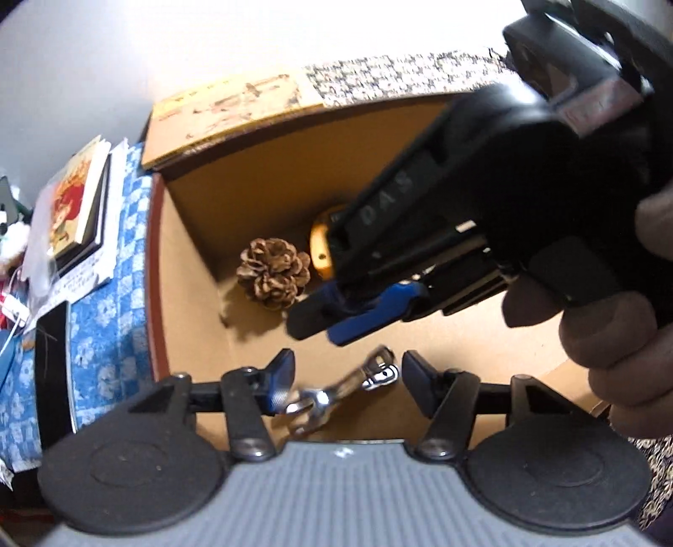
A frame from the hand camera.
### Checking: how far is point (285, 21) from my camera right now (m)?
0.361

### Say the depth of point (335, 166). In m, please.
0.214

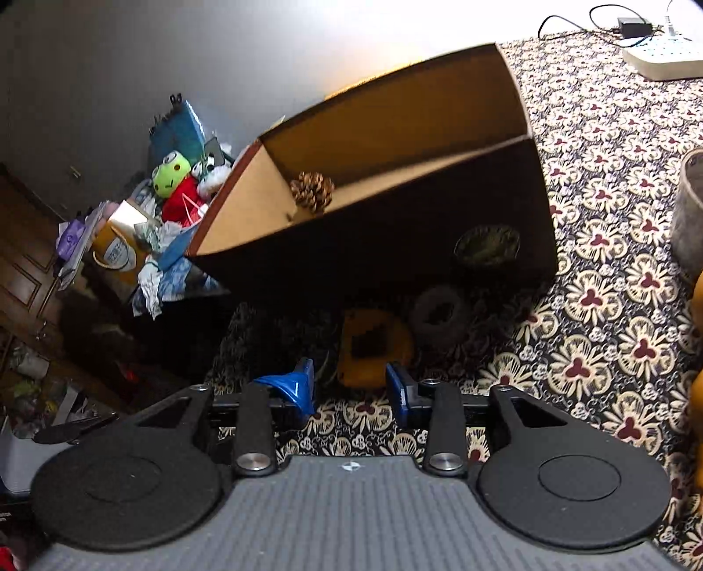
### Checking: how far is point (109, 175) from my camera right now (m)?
1.062

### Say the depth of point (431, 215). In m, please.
0.173

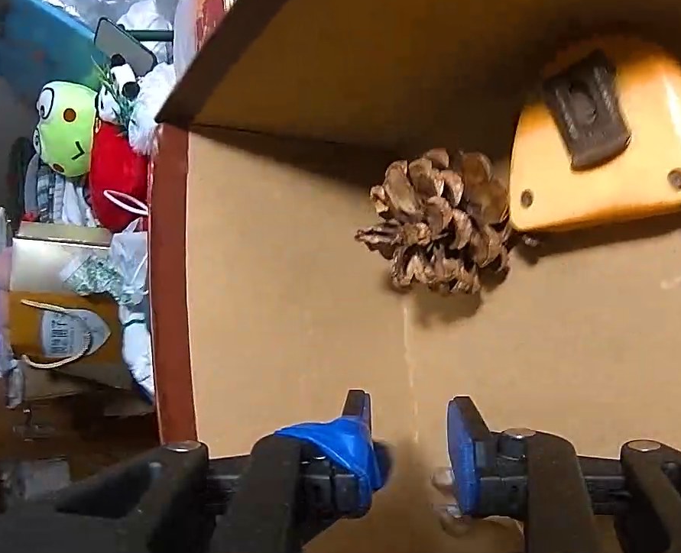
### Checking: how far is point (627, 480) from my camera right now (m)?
0.081

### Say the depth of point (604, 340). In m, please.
0.164

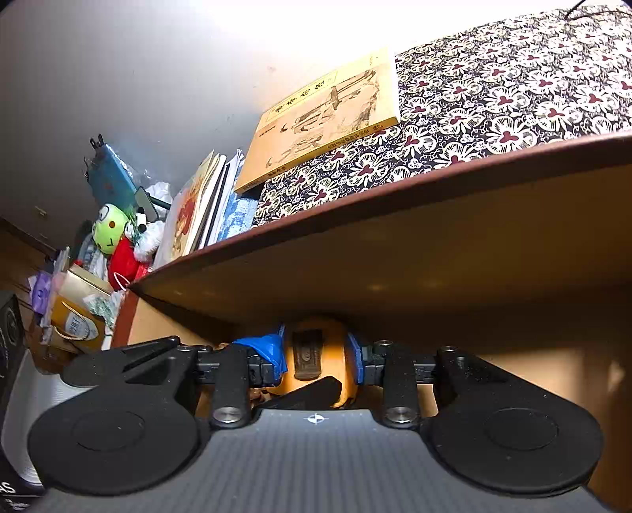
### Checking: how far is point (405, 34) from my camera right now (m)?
0.294

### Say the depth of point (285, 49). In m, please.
0.352

